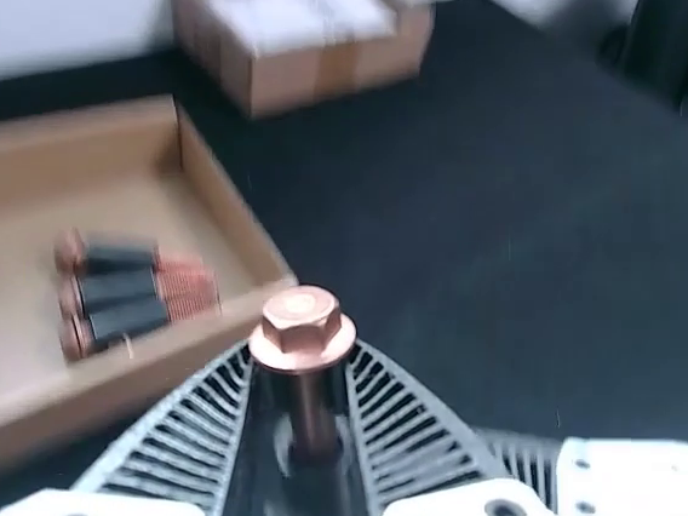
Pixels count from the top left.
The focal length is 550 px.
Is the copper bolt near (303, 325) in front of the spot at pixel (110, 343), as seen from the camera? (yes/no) Yes
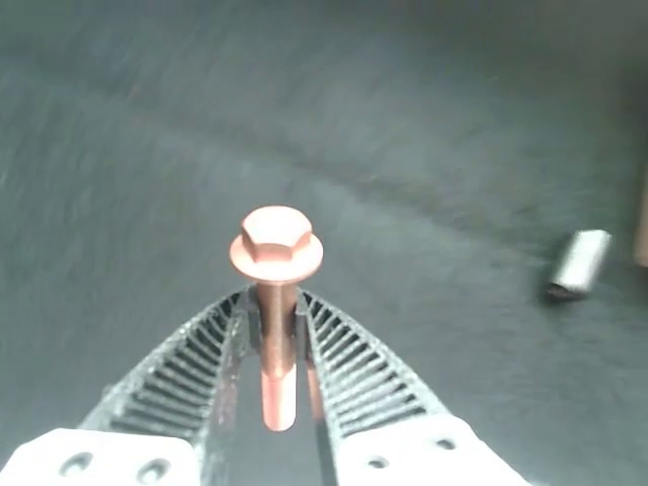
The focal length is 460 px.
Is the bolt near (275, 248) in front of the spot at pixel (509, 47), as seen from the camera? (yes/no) Yes
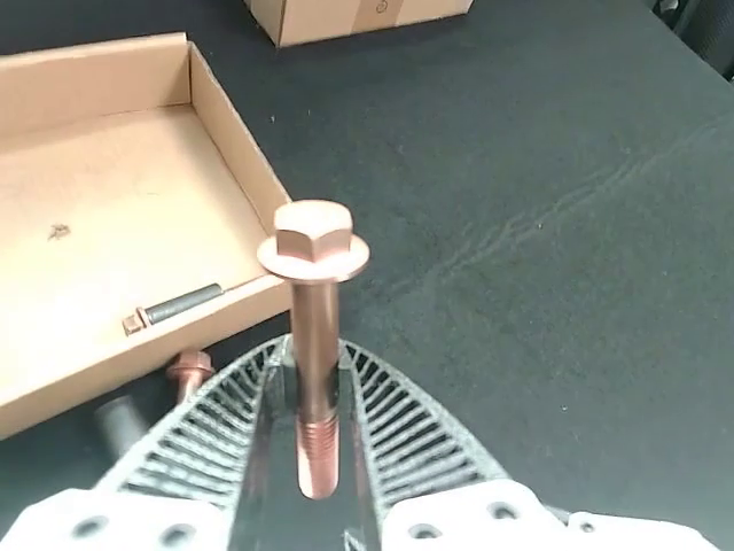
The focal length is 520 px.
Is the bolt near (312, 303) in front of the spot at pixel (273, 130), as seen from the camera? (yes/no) Yes
